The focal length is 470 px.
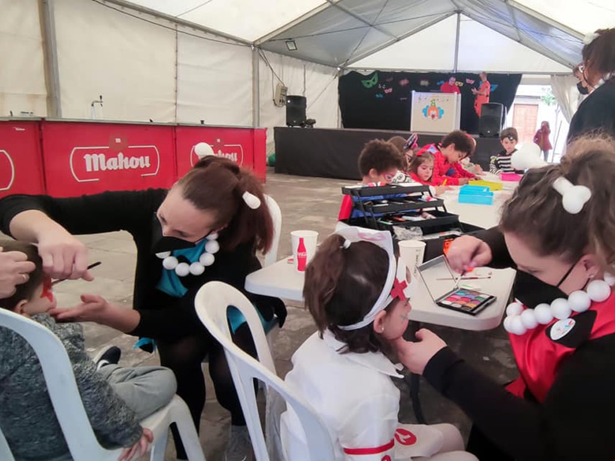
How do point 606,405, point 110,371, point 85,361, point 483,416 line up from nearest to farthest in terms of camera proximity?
point 606,405 < point 483,416 < point 85,361 < point 110,371

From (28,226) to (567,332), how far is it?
1330mm

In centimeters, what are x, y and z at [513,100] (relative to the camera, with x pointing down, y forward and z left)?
(-361, 1293, -571)

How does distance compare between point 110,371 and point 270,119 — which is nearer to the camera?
point 110,371

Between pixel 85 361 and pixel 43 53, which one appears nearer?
pixel 85 361

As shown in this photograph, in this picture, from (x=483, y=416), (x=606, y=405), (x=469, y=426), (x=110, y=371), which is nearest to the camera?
(x=606, y=405)

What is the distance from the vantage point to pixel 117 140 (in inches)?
230

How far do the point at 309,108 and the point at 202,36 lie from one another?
482cm

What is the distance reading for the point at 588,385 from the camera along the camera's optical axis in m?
0.73

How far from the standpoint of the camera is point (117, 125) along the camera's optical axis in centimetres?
579

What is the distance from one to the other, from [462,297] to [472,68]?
42.4 feet

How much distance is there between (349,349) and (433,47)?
1340 cm

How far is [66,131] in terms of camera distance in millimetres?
5219

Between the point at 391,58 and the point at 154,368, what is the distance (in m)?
13.6

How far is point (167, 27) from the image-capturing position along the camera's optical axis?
28.0 ft

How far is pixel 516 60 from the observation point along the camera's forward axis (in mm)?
12251

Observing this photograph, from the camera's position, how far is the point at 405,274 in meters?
1.13

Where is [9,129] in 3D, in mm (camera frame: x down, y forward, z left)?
(-1002, 4703, 2949)

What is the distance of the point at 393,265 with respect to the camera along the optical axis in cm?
105

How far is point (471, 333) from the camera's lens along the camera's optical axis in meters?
2.79

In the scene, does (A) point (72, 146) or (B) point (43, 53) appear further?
(B) point (43, 53)

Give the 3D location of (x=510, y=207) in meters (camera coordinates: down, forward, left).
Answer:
(-0.04, 0.90, -0.39)

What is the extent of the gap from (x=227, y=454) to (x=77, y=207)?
993 millimetres
